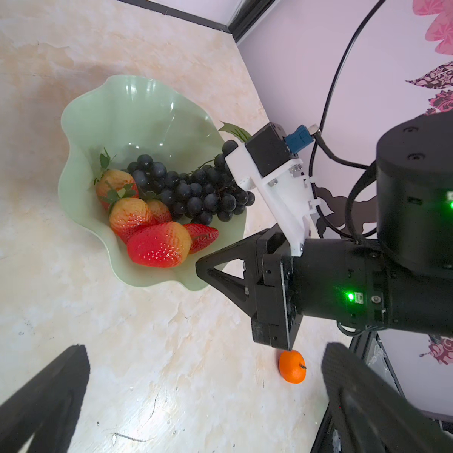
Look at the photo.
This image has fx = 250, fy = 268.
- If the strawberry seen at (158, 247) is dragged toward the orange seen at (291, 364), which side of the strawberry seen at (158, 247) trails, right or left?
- left
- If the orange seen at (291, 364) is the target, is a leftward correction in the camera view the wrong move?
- yes
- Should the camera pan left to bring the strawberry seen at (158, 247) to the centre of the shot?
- yes
